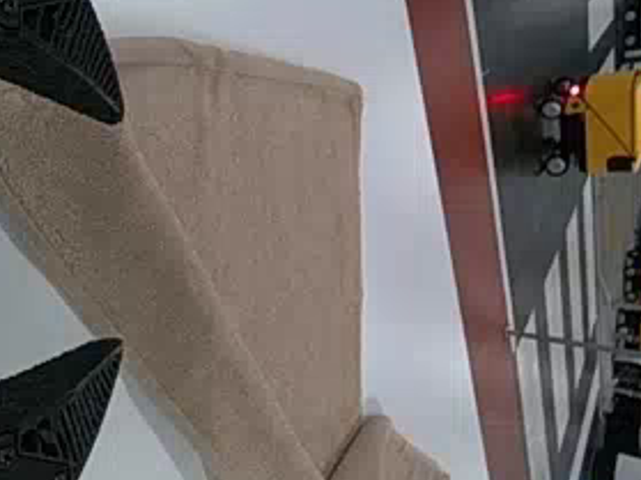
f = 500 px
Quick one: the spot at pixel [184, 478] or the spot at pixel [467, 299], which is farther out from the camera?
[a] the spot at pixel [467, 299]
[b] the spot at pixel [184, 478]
[a]
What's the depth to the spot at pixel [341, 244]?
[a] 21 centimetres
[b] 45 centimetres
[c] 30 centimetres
[b]
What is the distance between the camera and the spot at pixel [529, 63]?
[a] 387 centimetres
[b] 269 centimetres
[a]
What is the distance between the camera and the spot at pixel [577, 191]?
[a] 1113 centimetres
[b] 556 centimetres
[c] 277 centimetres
[b]
